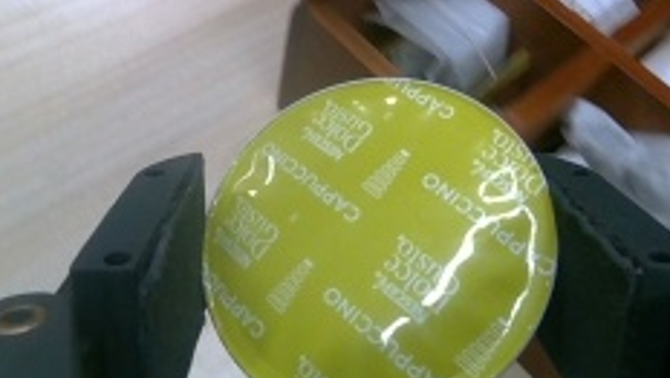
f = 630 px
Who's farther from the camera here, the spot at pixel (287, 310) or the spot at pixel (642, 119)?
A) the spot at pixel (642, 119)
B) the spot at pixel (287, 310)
A
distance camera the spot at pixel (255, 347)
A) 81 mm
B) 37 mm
A
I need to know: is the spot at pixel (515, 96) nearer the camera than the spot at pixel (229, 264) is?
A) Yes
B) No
B
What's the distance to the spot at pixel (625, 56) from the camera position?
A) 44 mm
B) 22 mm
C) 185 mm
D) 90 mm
C
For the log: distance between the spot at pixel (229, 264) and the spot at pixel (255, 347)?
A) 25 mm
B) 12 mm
B
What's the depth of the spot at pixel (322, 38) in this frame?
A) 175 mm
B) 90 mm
A
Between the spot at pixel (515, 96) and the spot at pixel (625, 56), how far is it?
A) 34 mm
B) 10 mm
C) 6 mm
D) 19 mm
A
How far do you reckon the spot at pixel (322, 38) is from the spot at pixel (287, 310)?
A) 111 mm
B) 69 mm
A
